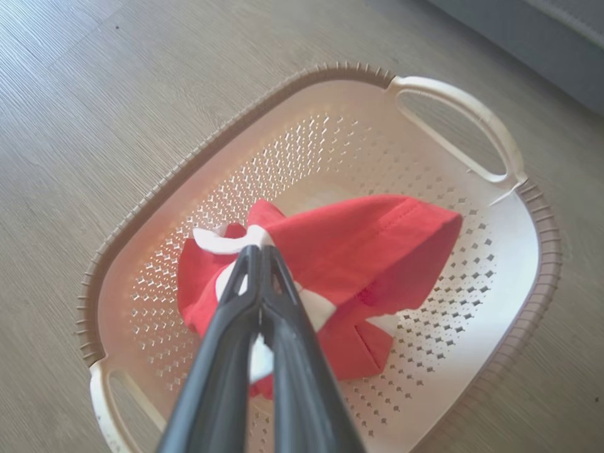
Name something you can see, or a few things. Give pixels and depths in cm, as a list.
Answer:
- basket [547, 276]: 20.8 cm

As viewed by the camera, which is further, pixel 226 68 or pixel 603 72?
pixel 226 68

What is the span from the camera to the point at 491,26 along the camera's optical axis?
0.345 metres

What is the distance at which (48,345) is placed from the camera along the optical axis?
0.313 m

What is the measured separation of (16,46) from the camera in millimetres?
409

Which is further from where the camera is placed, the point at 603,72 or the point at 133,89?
the point at 133,89

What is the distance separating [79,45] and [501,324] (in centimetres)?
61.5

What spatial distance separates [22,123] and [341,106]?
0.442m

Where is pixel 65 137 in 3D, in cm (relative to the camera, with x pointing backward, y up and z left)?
(-37.6, 12.1, 32.1)

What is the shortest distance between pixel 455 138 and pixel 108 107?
0.471 meters

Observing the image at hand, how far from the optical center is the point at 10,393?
0.297 metres

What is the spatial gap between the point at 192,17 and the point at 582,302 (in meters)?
0.644

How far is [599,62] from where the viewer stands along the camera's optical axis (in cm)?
30.1

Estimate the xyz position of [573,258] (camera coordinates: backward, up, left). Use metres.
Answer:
(-0.391, -0.039, -0.324)

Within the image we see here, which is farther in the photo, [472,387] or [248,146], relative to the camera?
[248,146]

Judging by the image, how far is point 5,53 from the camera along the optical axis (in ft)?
1.326

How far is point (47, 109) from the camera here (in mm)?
385

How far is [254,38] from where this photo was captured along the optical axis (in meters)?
0.437
